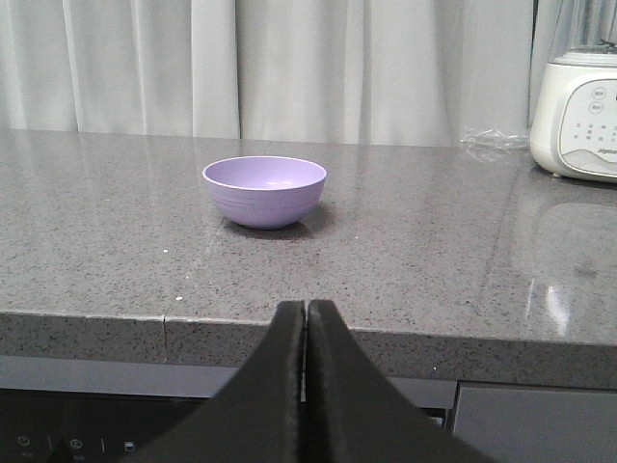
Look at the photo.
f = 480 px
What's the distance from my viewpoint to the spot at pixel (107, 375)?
About 0.388 meters
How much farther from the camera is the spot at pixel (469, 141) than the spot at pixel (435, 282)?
About 0.526 meters
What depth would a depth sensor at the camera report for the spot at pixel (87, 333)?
About 0.360 meters
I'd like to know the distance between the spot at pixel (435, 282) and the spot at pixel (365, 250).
About 0.081 meters
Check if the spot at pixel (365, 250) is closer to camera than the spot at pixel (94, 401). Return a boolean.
False
